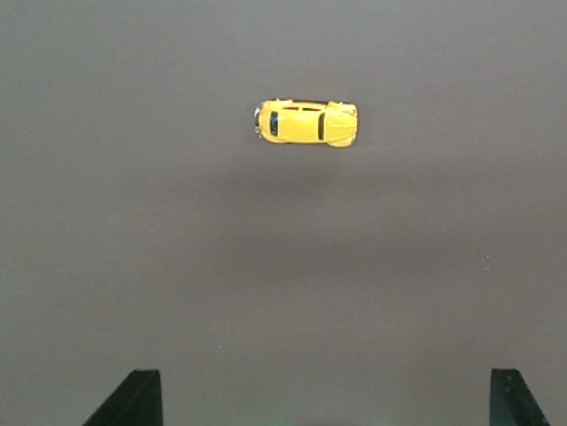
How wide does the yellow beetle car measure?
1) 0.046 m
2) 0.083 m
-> 1) 0.046 m
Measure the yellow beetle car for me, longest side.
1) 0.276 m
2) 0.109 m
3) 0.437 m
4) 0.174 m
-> 2) 0.109 m
